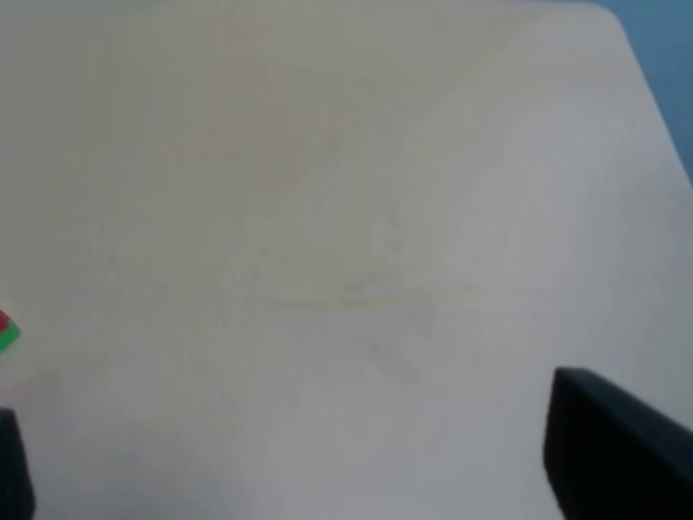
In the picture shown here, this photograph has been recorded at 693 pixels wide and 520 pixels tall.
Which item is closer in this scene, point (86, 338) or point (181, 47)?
point (86, 338)

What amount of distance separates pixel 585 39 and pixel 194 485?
18.17 inches

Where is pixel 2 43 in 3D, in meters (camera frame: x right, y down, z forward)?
(-0.283, -0.186, 0.541)

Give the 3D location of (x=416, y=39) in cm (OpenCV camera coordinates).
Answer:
(5.3, -19.4, 55.4)

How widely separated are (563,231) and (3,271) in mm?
362

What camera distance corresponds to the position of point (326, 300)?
1.359 feet

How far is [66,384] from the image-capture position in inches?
14.98

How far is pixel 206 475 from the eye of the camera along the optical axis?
1.160ft

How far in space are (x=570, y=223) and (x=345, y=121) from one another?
0.179 m

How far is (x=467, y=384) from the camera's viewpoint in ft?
1.264

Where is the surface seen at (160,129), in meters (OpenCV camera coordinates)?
(-0.141, -0.106, 0.492)

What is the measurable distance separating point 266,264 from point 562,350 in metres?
0.190

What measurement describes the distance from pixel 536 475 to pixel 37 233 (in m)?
0.342

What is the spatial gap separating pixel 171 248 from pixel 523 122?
0.899 ft

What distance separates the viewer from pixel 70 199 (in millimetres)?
453

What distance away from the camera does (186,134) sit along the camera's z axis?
1.604ft

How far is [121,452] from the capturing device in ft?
1.180

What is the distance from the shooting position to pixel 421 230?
44.6 cm

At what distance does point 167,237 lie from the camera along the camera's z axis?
17.24 inches

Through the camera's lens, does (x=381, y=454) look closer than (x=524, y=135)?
Yes

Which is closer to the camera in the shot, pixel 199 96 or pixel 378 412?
pixel 378 412
